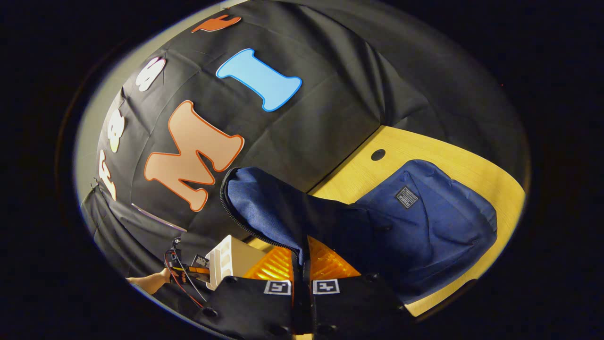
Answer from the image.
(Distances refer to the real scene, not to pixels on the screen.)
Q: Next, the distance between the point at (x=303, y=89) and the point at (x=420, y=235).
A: 56 cm
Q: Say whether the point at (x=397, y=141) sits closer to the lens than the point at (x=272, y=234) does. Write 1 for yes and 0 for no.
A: 0
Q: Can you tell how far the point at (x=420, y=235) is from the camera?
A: 18 cm
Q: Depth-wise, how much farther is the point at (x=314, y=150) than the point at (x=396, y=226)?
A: 31 cm
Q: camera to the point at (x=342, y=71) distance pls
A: 43 cm
